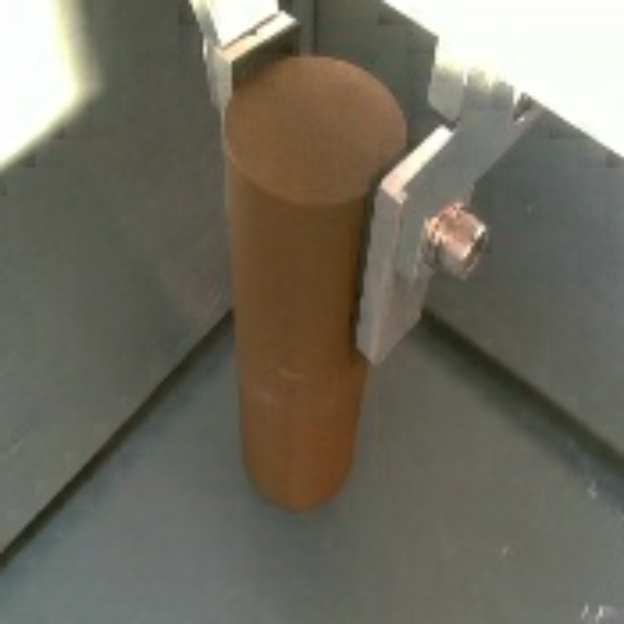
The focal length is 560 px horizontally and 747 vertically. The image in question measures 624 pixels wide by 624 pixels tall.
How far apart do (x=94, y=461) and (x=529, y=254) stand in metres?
0.167

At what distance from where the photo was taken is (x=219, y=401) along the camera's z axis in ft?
0.693

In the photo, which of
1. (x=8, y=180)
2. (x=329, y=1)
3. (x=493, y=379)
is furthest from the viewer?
(x=329, y=1)

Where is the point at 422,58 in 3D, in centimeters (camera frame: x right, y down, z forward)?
(4.3, -7.4, 22.7)

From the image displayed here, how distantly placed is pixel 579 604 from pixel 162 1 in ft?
0.684

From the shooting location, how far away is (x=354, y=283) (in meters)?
0.125

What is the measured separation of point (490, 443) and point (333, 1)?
5.97 inches

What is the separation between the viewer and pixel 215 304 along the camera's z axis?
0.742 ft

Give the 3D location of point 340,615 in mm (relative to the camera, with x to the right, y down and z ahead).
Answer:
(9, 70, 168)

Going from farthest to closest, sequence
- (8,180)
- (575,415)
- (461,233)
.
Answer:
(575,415) > (8,180) > (461,233)

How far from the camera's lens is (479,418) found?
0.209m

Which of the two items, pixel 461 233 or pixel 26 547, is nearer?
pixel 461 233

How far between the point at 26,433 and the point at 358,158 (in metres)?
0.131

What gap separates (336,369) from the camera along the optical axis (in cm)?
14.0

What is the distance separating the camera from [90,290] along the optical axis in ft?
0.632

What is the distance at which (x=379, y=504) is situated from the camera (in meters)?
0.189

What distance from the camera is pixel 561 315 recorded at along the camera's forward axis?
0.201 m

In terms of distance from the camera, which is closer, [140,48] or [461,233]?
[461,233]

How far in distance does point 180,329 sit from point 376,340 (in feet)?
0.367

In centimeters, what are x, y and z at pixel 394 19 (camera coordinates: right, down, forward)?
(3.3, -8.7, 23.2)

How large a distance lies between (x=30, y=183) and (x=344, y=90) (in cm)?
11.0

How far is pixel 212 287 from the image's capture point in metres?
0.225

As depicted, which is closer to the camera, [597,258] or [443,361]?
[597,258]
